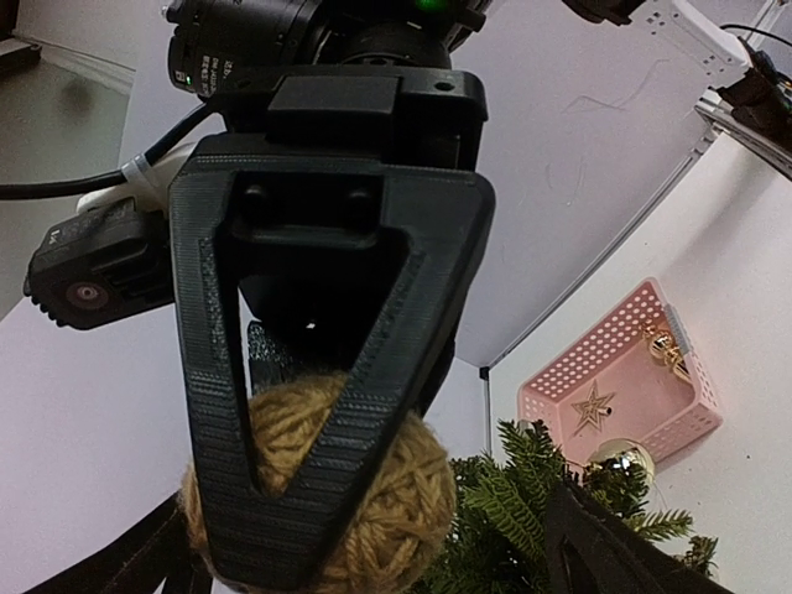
If the photo is rotated 180 degrees, on which side of the tan twine ball at 415,489 does the gold bauble at 619,460 appear, right or left? left
After turning the printed photo 180 degrees, which side of the tan twine ball at 415,489 is the gold bauble at 619,460 on, right or left? left
